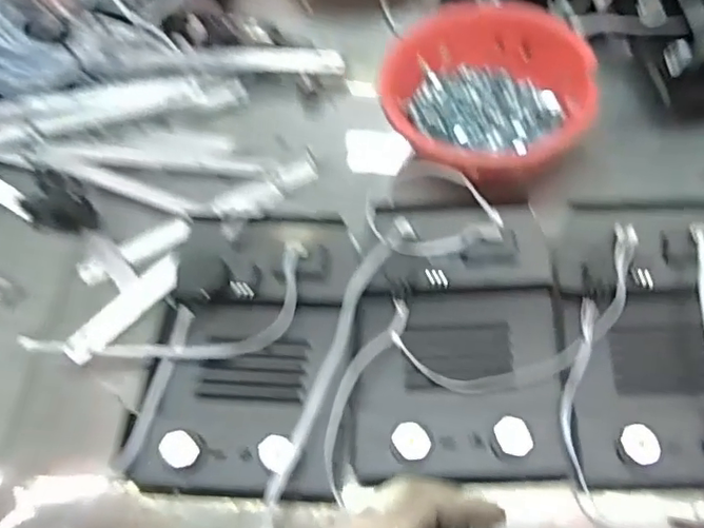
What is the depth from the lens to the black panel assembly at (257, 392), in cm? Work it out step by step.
Edges: (245, 223), (244, 497)
True size across the view ≈ 20.4 cm
Size in the image = √((245 - 244)² + (497 - 223)²) = 274 px
Focal length ≈ 610 px
Depth = focal length × true size / size in the image = 610 × 20.4 / 274 = 45.4 cm
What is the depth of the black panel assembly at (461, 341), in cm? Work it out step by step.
Edges: (459, 207), (461, 483)
True size across the view ≈ 20.1 cm
Size in the image = √((461 - 459)² + (483 - 207)²) = 276 px
Depth = focal length × true size / size in the image = 610 × 20.1 / 276 = 44.4 cm
